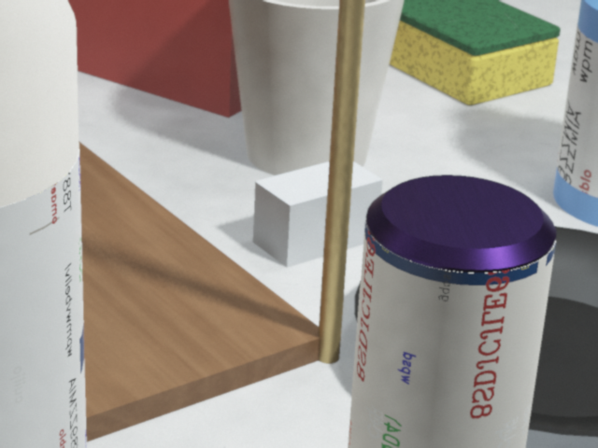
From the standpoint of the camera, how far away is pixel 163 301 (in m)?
0.592

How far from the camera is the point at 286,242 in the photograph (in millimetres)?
639

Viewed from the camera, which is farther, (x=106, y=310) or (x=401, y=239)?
(x=106, y=310)

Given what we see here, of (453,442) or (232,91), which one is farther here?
(232,91)

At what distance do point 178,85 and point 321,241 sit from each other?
0.184 m

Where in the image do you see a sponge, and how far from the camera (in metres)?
(475, 49), 0.799 metres

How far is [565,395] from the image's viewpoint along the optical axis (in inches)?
21.98

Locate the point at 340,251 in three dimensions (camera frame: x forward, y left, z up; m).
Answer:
(0.554, -0.016, -0.010)

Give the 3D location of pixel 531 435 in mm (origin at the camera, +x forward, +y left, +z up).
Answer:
(541, -86, -78)

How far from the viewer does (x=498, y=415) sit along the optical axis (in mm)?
409

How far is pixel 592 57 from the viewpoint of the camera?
0.665 m

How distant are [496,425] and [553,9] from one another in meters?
0.604

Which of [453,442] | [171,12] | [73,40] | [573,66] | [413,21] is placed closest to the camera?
[73,40]

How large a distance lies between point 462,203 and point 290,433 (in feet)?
0.520

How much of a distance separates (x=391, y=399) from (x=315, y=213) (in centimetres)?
23.7

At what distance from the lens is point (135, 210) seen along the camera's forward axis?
66.2 centimetres

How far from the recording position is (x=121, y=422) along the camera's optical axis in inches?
20.85

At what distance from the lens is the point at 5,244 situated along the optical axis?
36.4 cm
